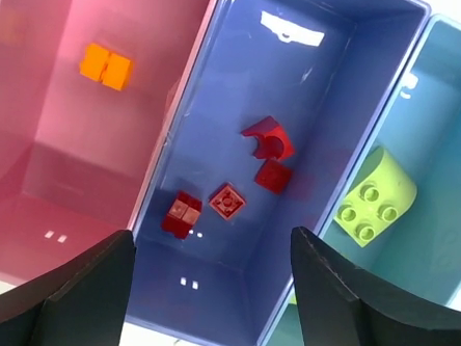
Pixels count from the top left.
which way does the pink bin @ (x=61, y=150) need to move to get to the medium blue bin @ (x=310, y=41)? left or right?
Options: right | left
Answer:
right
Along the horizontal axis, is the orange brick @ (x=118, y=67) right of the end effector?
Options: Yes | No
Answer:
No
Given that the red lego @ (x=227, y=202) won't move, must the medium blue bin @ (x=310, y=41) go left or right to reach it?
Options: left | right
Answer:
left
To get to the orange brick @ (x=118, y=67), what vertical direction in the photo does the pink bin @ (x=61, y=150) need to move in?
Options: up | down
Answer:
up
